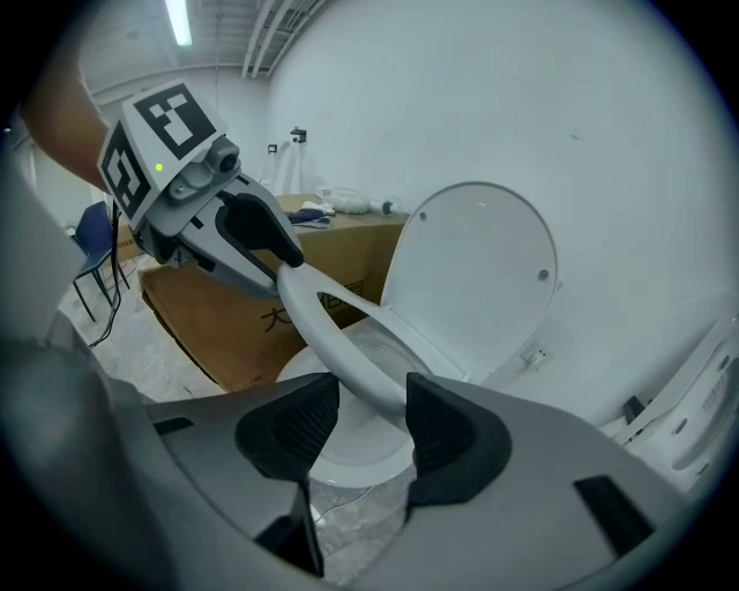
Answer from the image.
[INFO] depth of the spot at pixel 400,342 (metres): 0.491
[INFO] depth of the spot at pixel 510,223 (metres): 0.249
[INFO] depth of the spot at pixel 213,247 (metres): 0.096
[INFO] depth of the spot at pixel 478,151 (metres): 0.390
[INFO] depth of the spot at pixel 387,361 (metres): 0.522
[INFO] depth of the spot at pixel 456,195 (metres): 0.311
